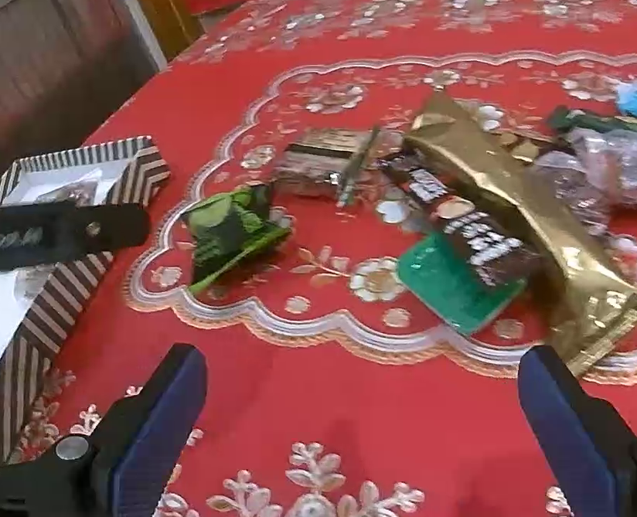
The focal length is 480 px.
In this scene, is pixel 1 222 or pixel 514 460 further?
pixel 514 460

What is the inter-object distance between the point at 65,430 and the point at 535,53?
1.401 feet

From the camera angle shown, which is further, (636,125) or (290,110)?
(290,110)

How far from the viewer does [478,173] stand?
210 millimetres

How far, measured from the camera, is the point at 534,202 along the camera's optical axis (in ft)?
0.613

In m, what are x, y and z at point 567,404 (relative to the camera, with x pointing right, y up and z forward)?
(0.050, -0.031, 0.084)

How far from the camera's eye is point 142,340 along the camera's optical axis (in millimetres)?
258

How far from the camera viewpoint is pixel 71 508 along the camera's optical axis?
0.062 m

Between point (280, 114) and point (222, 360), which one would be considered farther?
point (280, 114)

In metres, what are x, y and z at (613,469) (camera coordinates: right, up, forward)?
(0.049, -0.038, 0.064)

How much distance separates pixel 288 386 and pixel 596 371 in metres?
0.134

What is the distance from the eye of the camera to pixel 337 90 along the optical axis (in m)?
0.377

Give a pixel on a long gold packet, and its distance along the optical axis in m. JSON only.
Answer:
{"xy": [518, 209], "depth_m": 0.188}

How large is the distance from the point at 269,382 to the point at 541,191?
150 mm

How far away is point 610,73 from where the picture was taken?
0.288 m

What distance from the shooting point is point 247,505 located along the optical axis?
178mm

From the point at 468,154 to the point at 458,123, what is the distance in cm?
2.4

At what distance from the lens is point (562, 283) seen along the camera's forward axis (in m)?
0.170
